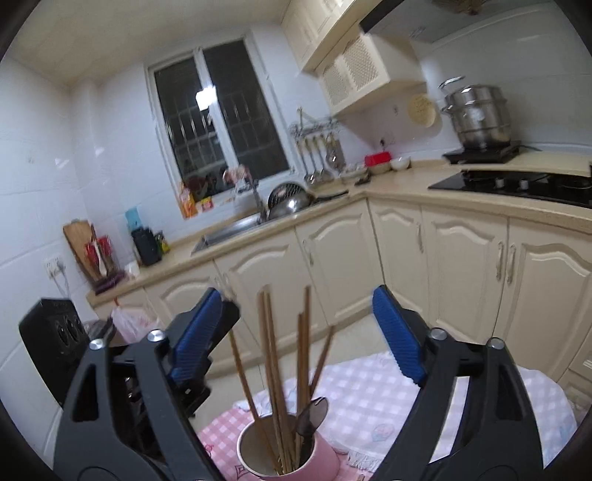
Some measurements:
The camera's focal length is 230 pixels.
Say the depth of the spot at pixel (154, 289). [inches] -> Around 38.4 in.
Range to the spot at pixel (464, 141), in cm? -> 68.2 cm from the camera.
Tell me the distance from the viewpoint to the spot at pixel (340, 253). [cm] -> About 122.2 cm from the camera.
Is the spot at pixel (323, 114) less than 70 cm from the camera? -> no
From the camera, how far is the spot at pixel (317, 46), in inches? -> I'd say 45.4 in.
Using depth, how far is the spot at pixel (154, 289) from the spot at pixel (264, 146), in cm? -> I get 126.3 cm.
